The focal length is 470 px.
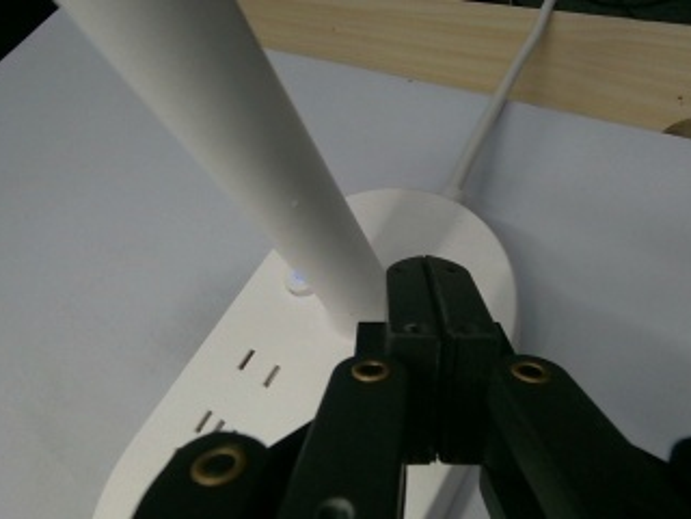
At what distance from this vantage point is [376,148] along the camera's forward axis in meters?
0.24

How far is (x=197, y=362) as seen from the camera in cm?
17.3

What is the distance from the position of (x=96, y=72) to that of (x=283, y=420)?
0.35m

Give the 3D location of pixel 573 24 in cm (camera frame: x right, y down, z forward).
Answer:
(13.3, -13.7, 26.4)

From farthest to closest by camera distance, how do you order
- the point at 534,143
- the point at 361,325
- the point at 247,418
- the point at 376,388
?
the point at 534,143
the point at 247,418
the point at 361,325
the point at 376,388

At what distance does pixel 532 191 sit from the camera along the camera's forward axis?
195 mm

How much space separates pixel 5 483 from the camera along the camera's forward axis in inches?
8.40

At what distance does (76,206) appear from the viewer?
299mm

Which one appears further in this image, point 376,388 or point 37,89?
point 37,89

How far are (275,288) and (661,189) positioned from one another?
15.5cm

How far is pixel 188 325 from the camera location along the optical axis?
22.1 cm

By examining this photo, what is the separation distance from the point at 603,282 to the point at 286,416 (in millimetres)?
122

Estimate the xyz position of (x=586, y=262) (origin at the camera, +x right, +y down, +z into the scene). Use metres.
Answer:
(0.091, 0.001, 0.172)

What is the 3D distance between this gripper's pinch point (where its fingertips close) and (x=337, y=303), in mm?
28

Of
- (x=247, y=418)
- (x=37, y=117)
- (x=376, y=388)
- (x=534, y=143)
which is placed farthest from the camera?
(x=37, y=117)

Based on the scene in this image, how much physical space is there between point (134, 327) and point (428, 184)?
0.16 meters

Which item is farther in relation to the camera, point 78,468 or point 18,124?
point 18,124

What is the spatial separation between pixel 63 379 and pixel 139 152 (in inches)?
5.73

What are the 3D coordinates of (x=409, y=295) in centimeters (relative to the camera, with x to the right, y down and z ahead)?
(1.2, 0.6, 8.5)

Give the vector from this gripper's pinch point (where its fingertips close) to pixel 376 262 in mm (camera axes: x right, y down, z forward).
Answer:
(-7, -6, 19)

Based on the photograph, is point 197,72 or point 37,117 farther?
point 37,117

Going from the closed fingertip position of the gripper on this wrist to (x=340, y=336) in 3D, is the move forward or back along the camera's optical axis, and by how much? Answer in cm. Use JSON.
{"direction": "forward", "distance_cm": 4.5}

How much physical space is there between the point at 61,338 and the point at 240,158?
21.0 cm

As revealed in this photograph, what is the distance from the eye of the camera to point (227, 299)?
0.725 feet

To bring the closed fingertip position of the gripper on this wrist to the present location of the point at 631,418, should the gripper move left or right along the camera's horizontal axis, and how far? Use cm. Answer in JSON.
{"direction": "right", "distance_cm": 7.5}

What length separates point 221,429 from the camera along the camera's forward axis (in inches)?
6.15

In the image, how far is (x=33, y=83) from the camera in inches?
16.02
